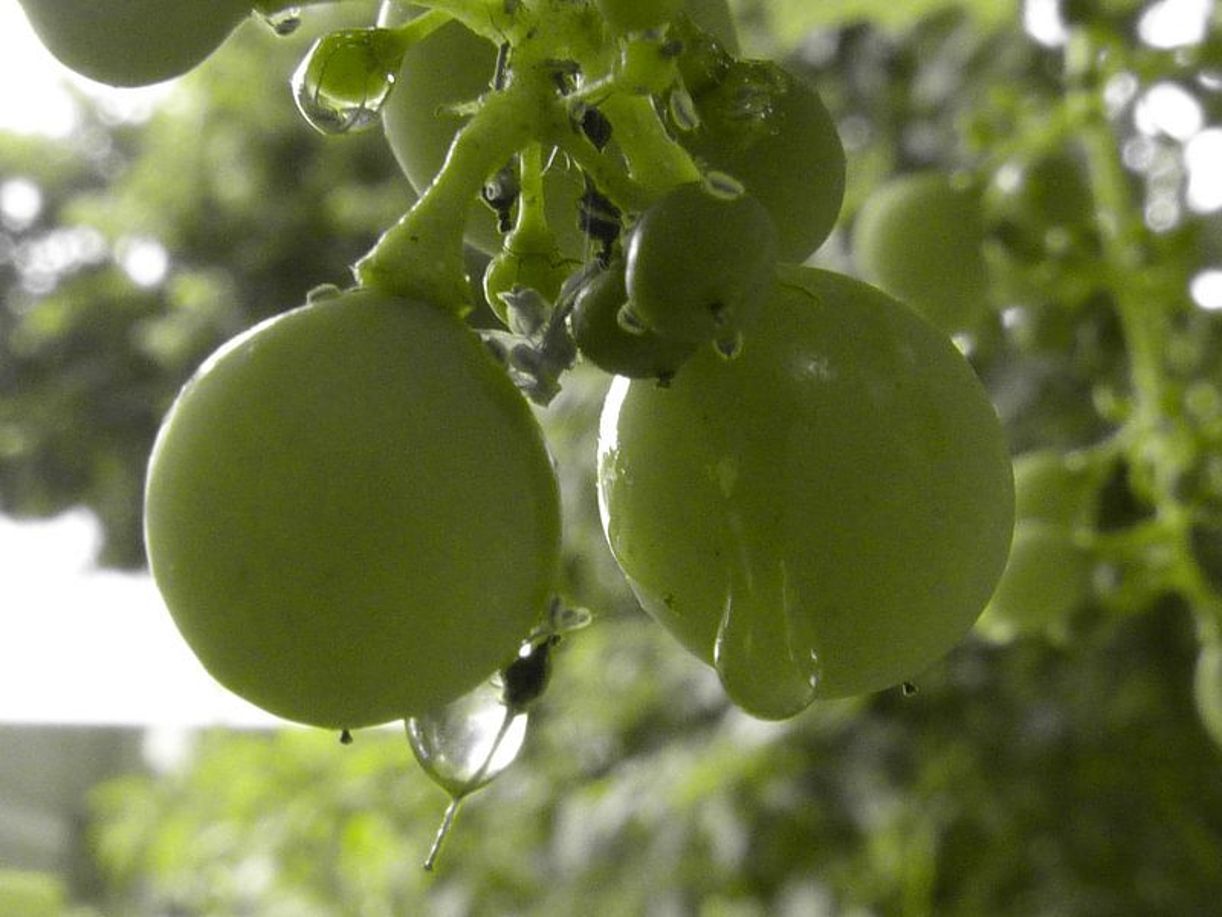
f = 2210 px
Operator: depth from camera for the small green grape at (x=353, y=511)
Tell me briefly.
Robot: Roughly 85 mm.
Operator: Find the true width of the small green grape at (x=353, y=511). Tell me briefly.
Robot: 17 mm, roughly.
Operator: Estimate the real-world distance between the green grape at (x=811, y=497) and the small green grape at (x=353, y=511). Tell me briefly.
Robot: roughly 19 mm
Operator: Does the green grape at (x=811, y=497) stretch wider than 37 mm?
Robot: no
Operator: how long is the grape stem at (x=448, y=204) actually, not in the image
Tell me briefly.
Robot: It comes to about 10 mm.
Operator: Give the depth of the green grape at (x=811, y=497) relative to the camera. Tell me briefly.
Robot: 90 mm from the camera.
